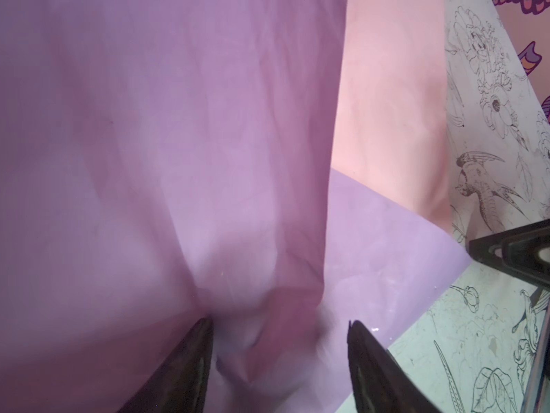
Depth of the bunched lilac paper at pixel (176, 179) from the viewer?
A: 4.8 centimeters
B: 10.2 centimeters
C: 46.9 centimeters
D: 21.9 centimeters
B: 10.2 centimeters
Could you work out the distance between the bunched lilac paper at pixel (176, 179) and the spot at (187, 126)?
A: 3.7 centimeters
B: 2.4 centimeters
B: 2.4 centimeters
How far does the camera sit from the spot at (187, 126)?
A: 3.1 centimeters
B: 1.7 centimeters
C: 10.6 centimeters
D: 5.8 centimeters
C: 10.6 centimeters
